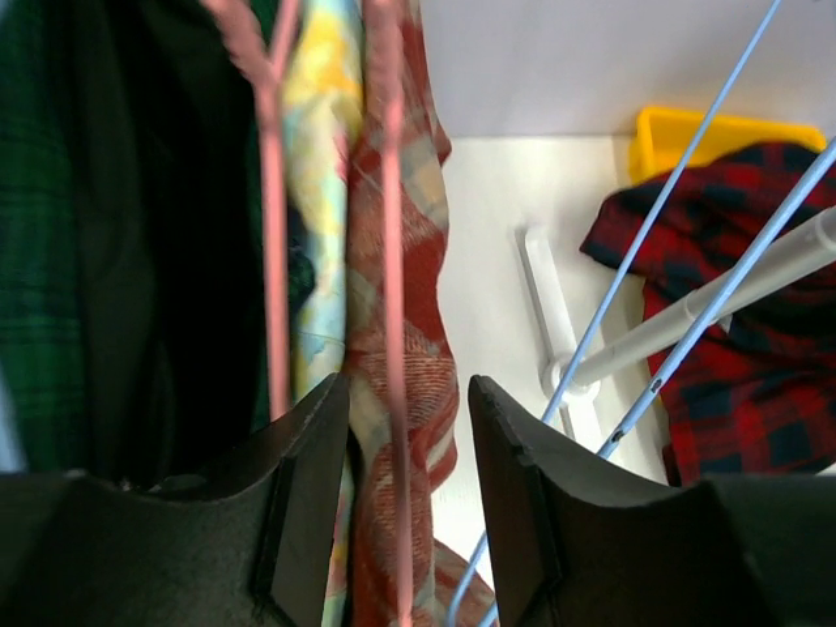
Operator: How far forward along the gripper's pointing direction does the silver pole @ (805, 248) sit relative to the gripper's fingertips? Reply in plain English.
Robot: The forward offset of the silver pole @ (805, 248) from the gripper's fingertips along the tool axis is 0.095 m.
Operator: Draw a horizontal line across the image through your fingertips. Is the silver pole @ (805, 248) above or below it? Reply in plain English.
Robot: In the image, the silver pole @ (805, 248) is above the fingertips.
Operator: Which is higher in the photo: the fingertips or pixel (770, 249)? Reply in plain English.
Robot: Pixel (770, 249) is higher in the photo.
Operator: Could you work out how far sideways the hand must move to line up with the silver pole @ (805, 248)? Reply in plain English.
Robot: Taken left-right from the claw, the silver pole @ (805, 248) is located 0.180 m right.
